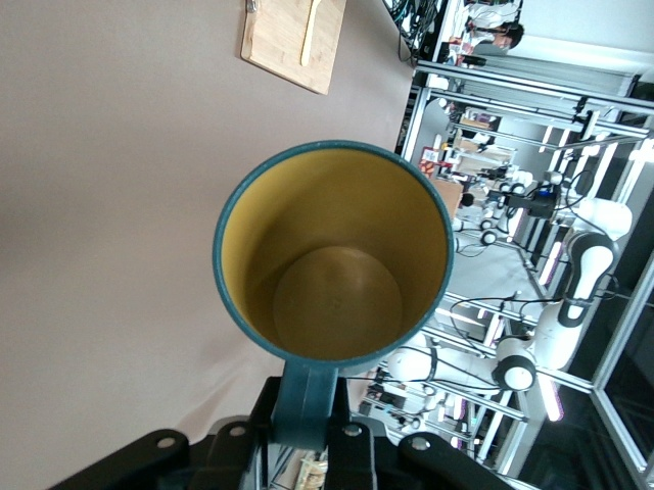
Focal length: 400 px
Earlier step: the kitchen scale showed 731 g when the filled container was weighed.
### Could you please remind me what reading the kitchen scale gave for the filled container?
The kitchen scale read 731 g.

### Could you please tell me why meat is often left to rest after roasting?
Resting helps the meat hold on to its juices when it is sliced.

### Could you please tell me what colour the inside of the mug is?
Yellow, a mustard shade

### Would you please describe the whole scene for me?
A mug is held by its handle in a black gripper, with its open top facing the camera. Behind it are a plain, pale surface with a wooden board on it and a lab-like area with metal framing and a white robot arm. A person with dark hair can also be seen in the background.

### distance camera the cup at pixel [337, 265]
188 mm

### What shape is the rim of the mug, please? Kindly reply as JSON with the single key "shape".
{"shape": "round"}

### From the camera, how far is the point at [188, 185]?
560 mm

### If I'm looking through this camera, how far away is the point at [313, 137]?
923 mm

